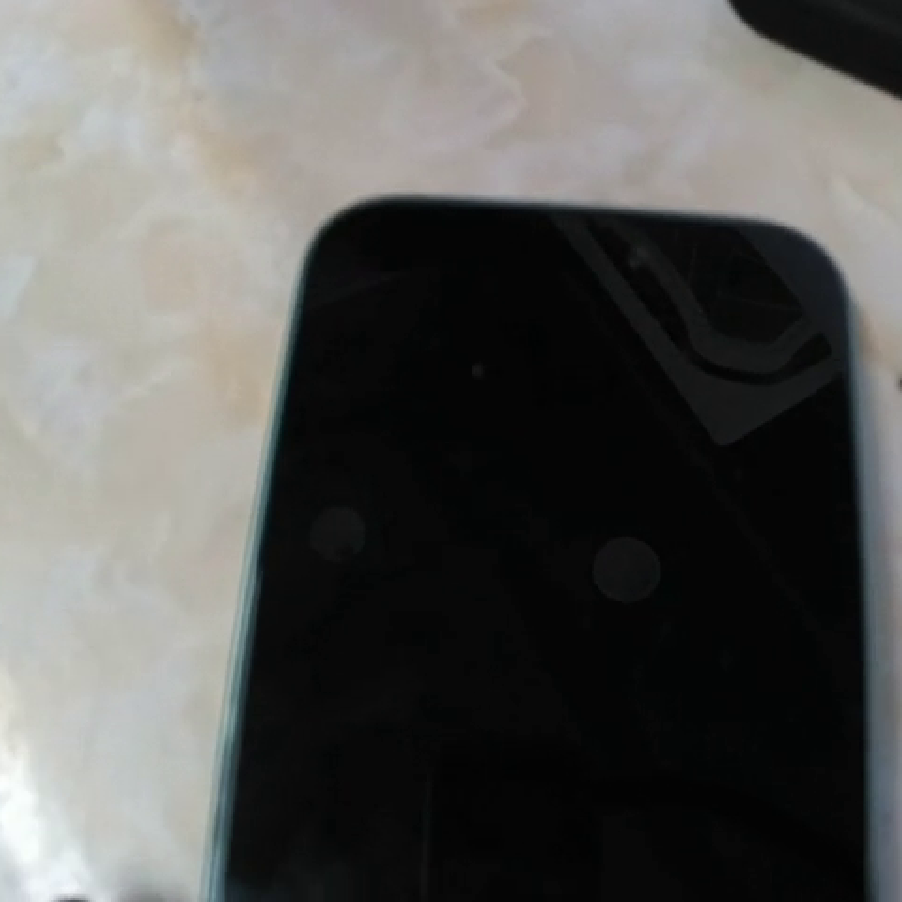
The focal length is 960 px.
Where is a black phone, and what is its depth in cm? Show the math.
Position in the image: (555, 662)
Edge pixels: (256, 550), (863, 550)
Apparent size = 863 − 256 = 607 px
True size ≈ 7.1 cm
Depth = focal length × true size / apparent size = 960 × 7.1 / 607 = 11.2 cm
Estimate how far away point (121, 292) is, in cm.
12.9
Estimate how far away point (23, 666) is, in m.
0.108
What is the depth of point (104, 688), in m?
0.108
